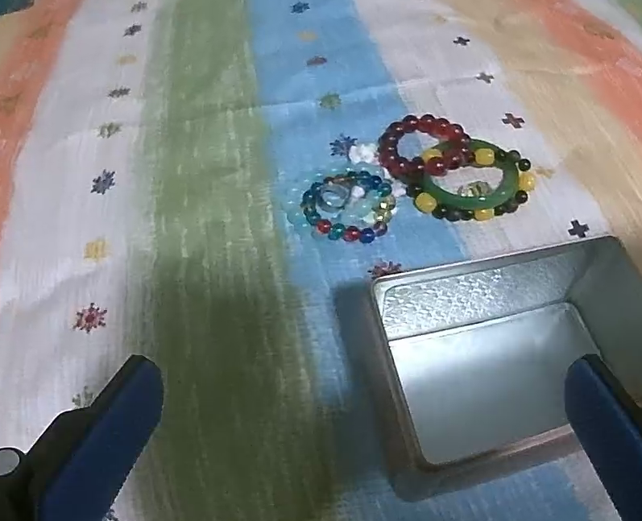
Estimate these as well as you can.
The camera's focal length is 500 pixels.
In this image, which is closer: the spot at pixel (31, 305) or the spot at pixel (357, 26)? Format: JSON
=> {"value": "spot at pixel (31, 305)"}
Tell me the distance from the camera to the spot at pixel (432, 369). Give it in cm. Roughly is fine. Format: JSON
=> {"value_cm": 26}
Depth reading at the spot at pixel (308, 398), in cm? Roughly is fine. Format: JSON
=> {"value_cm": 26}
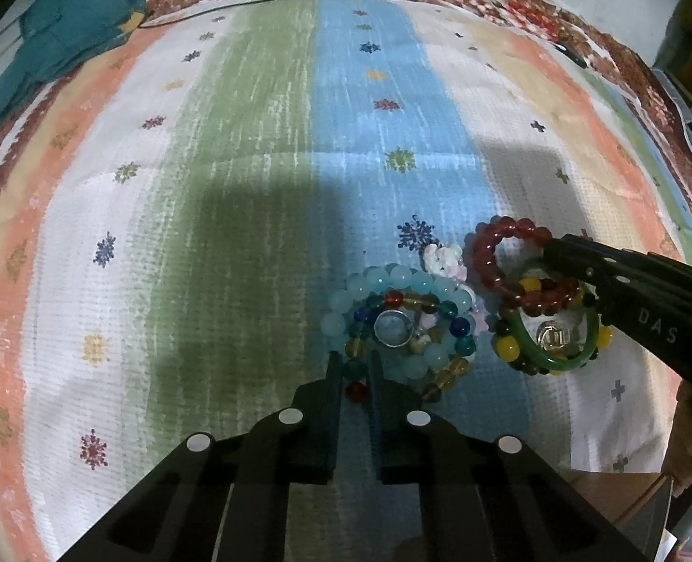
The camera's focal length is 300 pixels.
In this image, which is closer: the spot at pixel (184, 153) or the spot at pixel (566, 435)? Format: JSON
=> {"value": "spot at pixel (566, 435)"}
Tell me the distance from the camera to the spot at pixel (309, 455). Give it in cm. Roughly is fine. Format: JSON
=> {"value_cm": 7}
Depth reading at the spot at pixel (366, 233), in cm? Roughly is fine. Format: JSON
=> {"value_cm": 16}
